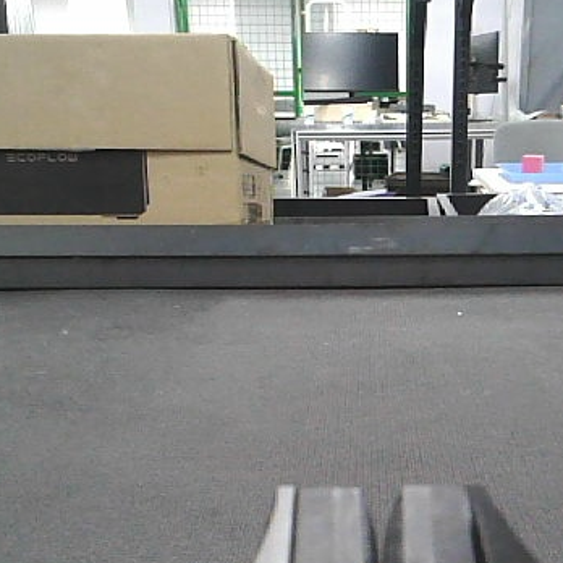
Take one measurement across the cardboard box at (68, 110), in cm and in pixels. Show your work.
Actual span ≈ 21.2 cm
Edge pixels: (68, 36), (68, 222)
Span in pixels = 222 - 36 = 186 px
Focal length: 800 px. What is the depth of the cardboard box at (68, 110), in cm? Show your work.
Distance = focal length × actual span / span in pixels = 800 × 21.2 / 186 = 91.2 cm
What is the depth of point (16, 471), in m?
0.50
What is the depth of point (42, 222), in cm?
96.4
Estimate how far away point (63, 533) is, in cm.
42.8
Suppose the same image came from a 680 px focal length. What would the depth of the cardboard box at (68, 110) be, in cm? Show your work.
Distance = focal length × actual span / span in pixels = 680 × 21.2 / 186 = 77.5 cm
